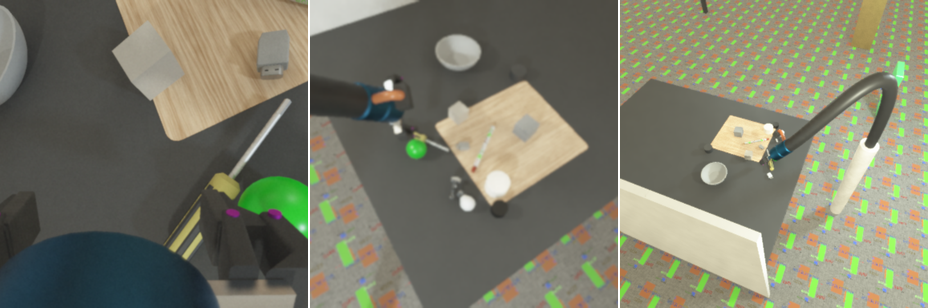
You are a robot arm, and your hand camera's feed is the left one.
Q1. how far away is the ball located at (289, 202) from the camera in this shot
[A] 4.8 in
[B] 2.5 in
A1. A

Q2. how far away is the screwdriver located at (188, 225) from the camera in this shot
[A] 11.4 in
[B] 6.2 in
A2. B

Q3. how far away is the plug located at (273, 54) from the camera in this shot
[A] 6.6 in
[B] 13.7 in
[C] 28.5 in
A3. A

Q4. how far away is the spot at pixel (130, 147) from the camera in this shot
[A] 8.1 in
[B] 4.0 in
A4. A

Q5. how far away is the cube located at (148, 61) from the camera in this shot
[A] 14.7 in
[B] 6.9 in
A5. B

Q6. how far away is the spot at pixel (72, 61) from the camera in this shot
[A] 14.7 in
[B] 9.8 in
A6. B

